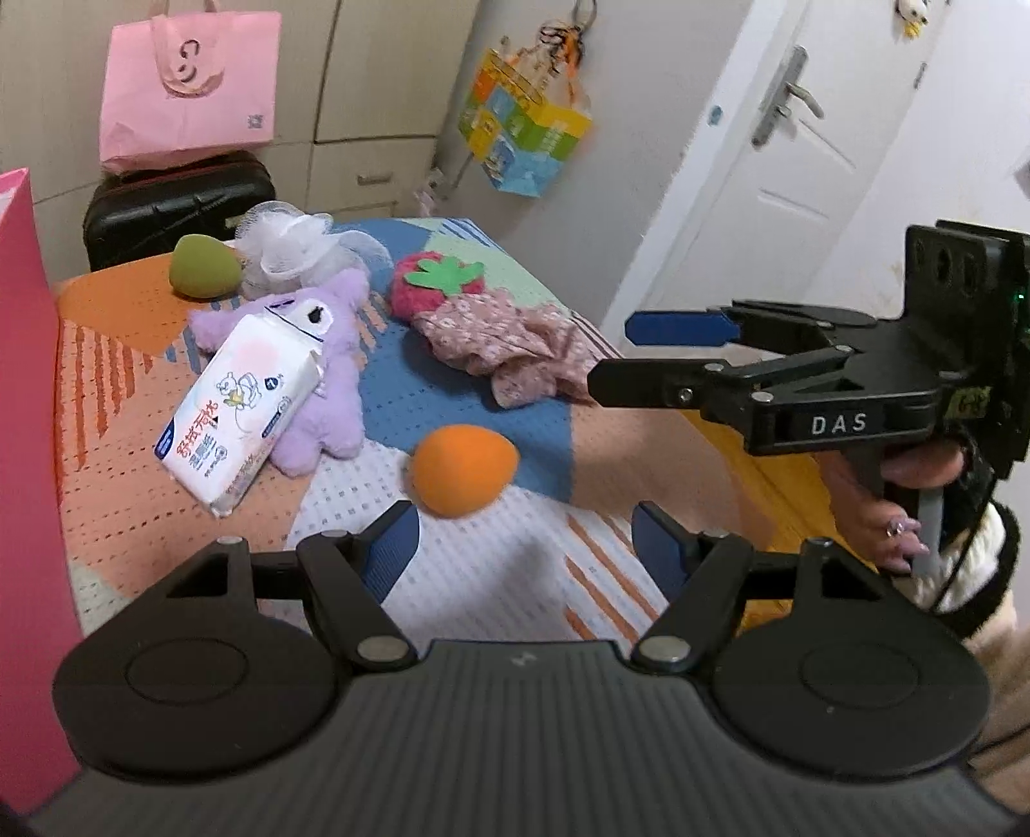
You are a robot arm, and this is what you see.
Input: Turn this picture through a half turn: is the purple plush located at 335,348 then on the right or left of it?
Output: Right.
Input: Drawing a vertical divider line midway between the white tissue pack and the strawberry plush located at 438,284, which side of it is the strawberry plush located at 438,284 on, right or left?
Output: Right.
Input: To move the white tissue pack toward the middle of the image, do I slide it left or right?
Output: Right.
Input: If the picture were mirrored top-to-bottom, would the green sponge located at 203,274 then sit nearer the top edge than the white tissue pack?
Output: No.
